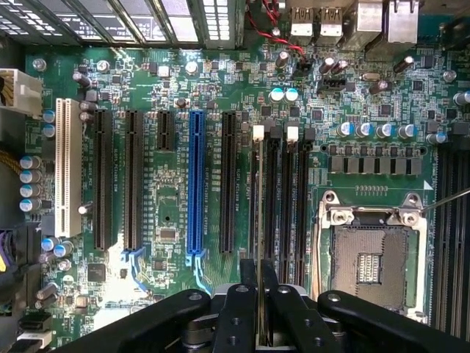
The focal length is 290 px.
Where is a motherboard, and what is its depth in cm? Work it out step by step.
Location: (208, 159)
Edges: (38, 197), (435, 185)
Size in pixels = √((435 − 38)² + (197 − 185)²) = 397 px
True size ≈ 26.4 cm
Depth = focal length × true size ÷ size in pixels = 290 × 26.4 ÷ 397 = 19.3 cm
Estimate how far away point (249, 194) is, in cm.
19.1
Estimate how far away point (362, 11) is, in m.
0.160
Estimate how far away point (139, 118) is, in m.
0.183
